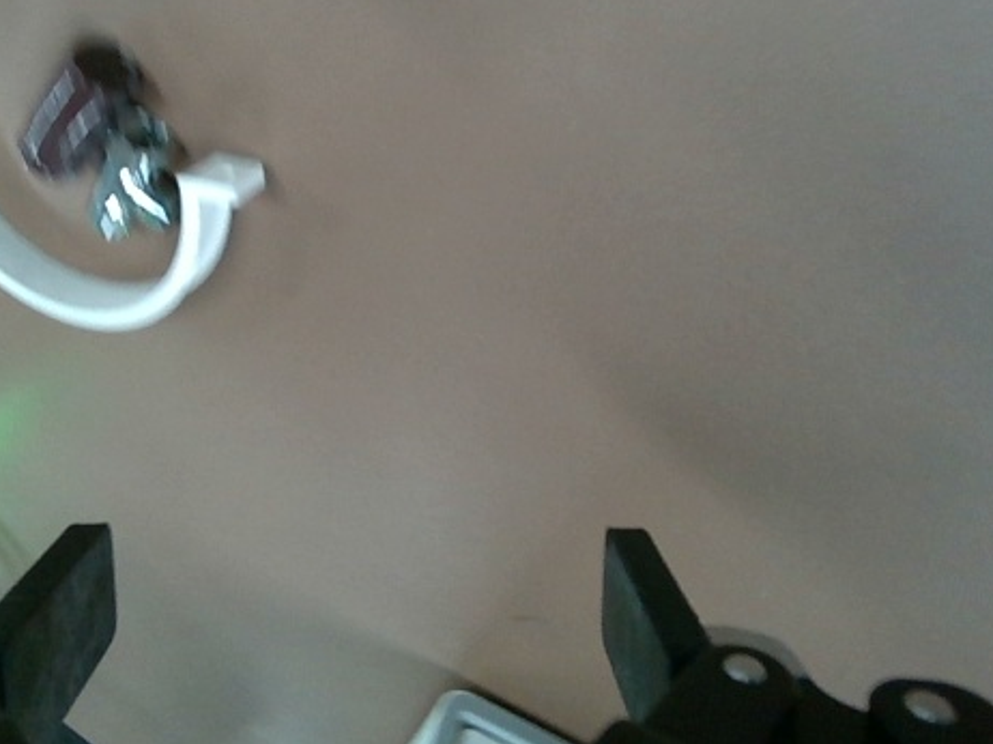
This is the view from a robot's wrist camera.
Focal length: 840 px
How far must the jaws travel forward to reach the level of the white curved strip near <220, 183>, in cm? 17.4 centimeters
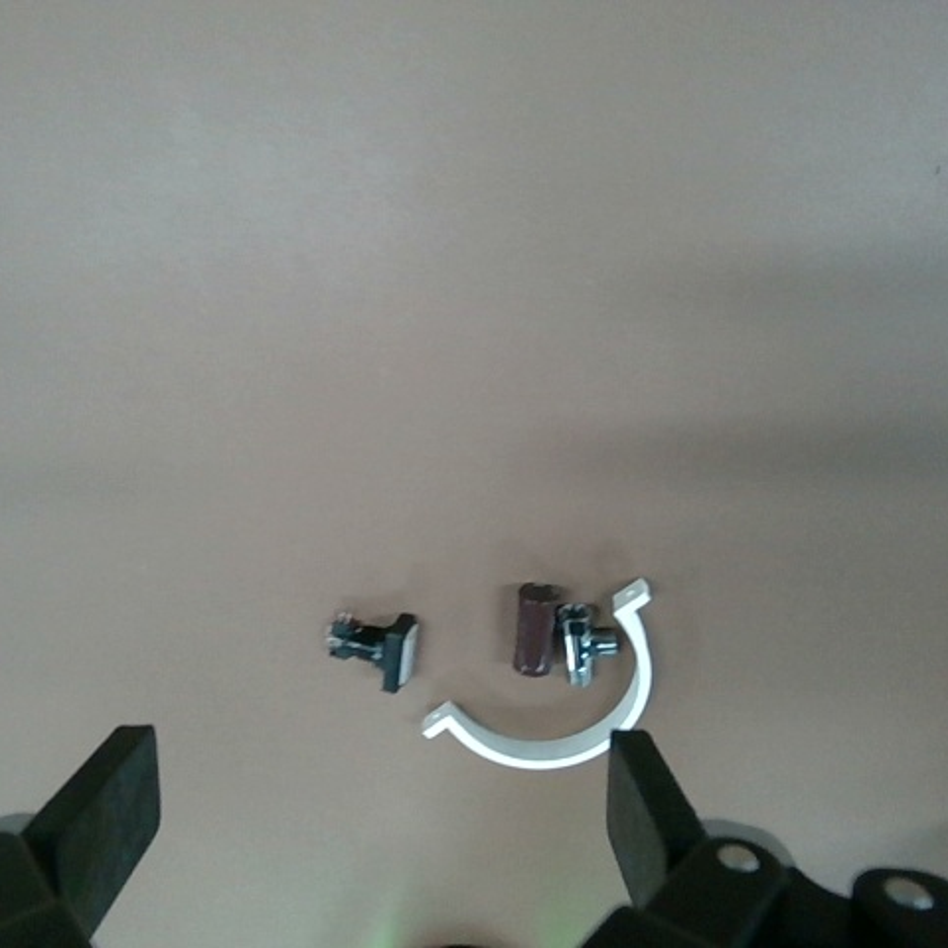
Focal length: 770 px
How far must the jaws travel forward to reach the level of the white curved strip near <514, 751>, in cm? 40.5 centimeters
